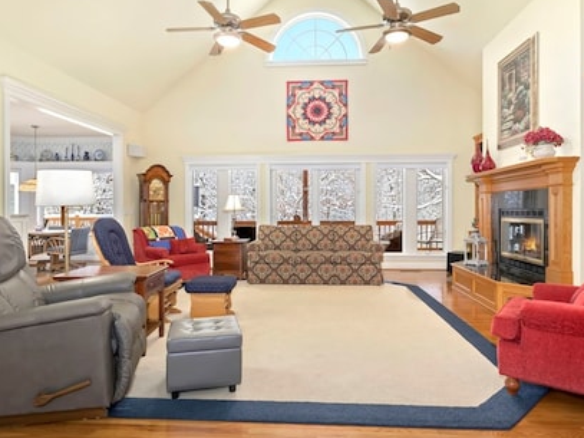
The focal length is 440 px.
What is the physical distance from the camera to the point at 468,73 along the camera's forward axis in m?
8.11

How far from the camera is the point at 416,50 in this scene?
28.5 feet

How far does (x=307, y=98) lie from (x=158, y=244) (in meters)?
4.35

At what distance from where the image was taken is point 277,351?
141 inches

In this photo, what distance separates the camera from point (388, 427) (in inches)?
90.8

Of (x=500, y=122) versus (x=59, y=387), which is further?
(x=500, y=122)

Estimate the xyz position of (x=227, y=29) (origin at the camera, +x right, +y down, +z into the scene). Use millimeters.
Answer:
(-650, -1909, 4424)

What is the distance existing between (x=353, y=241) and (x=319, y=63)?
4.10 m

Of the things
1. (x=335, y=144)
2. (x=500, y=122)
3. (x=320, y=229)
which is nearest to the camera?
(x=500, y=122)

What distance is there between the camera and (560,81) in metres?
4.51

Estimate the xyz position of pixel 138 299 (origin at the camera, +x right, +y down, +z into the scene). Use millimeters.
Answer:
(-1076, 564, 3077)

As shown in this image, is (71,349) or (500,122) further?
(500,122)

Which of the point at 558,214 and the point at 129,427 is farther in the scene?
the point at 558,214

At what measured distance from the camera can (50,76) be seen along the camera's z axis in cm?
599

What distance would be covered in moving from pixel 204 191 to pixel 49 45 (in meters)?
4.22

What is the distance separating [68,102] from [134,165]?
100 inches

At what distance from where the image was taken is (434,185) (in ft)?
29.3

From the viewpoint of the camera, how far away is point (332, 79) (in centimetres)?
898

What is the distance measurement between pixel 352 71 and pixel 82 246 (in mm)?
6136

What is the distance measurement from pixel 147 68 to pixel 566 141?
6.56 metres

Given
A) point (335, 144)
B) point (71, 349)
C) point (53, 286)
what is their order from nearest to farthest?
point (71, 349), point (53, 286), point (335, 144)

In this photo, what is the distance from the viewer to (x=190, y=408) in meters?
2.53

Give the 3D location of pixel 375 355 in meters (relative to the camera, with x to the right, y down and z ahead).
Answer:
(0.66, 1.08, 3.46)
